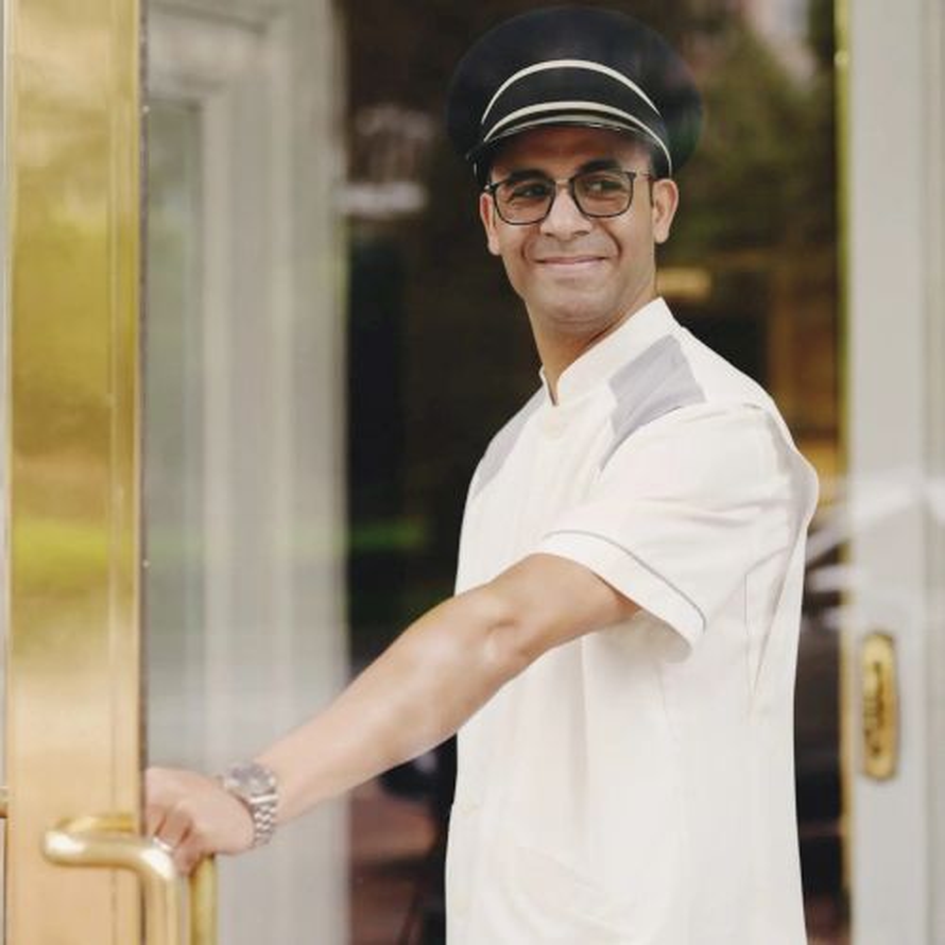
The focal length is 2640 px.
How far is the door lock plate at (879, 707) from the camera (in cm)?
315.0
